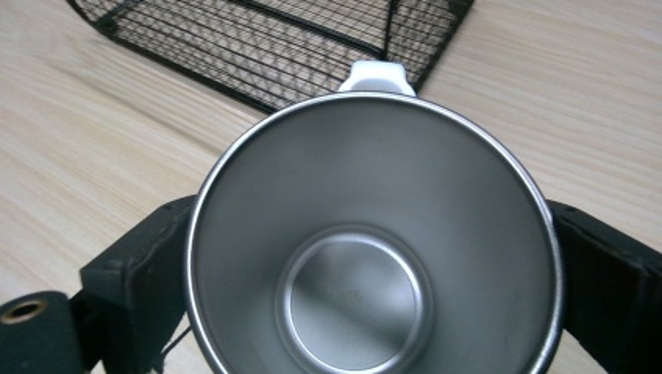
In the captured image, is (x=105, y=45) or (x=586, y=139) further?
(x=105, y=45)

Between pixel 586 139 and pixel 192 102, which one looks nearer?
pixel 586 139

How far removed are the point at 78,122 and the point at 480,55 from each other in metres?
0.349

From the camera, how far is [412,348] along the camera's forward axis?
9.9 centimetres

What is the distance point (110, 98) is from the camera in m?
0.299

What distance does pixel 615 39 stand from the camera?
0.289 meters

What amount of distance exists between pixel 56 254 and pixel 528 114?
35.7cm

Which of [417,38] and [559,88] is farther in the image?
[417,38]

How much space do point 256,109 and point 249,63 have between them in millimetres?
54

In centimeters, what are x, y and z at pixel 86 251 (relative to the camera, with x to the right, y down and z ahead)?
(-16.7, 4.5, 23.1)

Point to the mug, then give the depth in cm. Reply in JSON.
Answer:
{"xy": [367, 250], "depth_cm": 11.4}

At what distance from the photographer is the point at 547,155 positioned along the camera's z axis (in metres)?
0.241

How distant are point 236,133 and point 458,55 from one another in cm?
20.0

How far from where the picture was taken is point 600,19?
30.2 centimetres

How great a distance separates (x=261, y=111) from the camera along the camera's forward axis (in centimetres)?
27.6

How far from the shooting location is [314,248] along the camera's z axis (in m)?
0.114

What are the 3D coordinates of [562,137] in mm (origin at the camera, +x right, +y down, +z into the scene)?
(171, -36, 247)

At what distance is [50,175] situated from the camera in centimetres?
26.4
